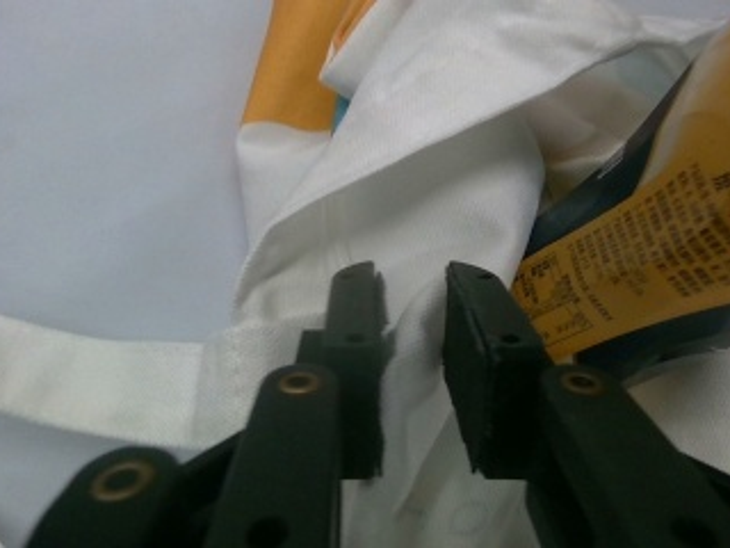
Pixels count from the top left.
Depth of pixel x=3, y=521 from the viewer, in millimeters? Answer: 122
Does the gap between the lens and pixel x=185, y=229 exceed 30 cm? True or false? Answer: False
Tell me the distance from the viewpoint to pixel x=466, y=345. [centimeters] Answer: 8.2
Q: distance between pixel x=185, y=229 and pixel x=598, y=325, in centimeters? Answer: 12.7
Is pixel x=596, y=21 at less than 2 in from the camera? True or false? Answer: False
